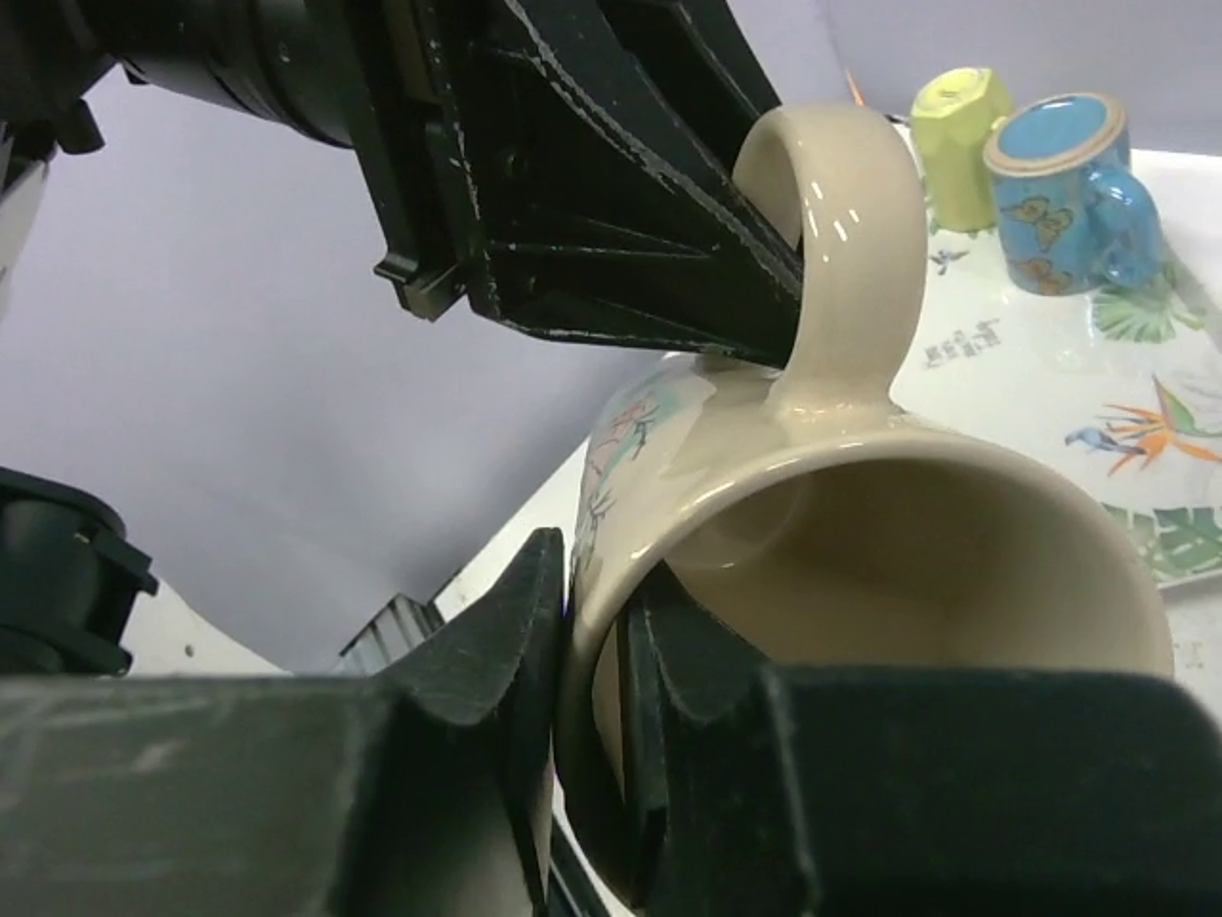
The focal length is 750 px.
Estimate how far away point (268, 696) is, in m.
0.033
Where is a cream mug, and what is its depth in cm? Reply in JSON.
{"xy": [846, 530], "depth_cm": 17.2}
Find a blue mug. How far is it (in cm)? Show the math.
Pixel: (1079, 228)
Edges: (1053, 97), (1090, 286)
Span in the image = √((1090 − 1053)² + (286 − 97)²) = 193 px
Physical span ≈ 13.4 cm
Distance from the camera = focal length × physical span / span in the image = 750 × 13.4 / 193 = 52.1 cm
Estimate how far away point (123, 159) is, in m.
0.531
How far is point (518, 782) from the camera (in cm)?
6.9
